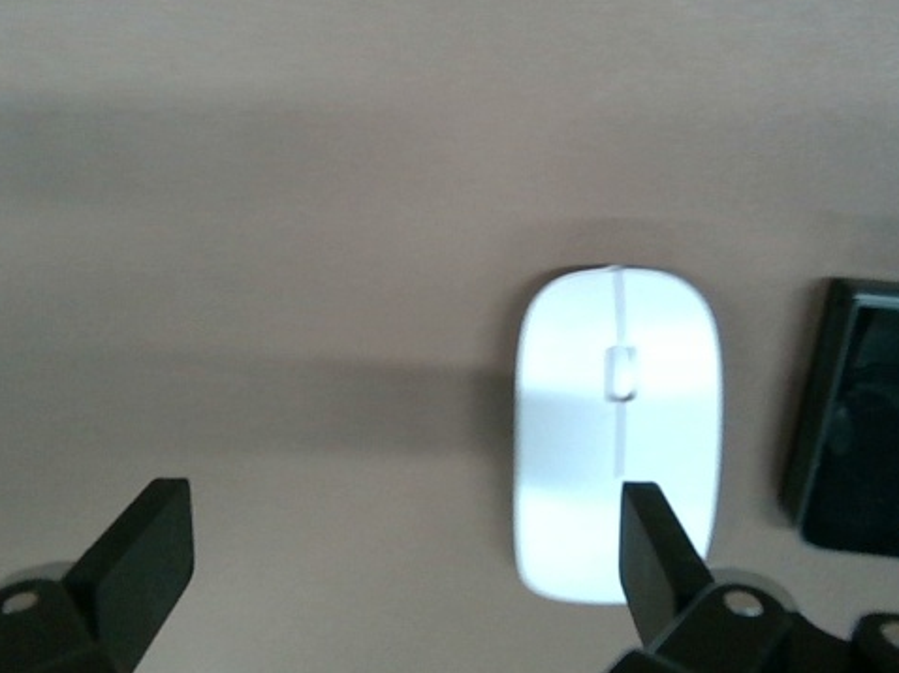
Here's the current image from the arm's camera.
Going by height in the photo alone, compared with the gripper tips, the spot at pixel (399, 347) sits higher.
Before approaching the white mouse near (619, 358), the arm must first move 56 mm right and 29 mm up.
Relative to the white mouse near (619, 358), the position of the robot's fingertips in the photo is lower.
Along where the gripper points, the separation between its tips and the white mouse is 38 mm.
